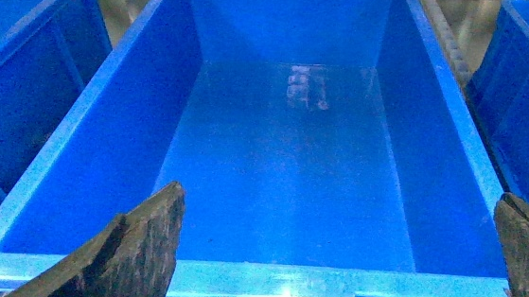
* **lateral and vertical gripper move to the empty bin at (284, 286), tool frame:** 1.9 centimeters to the left; 11.4 centimeters down
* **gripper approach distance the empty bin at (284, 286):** 5.4 centimeters
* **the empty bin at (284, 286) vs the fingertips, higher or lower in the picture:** lower
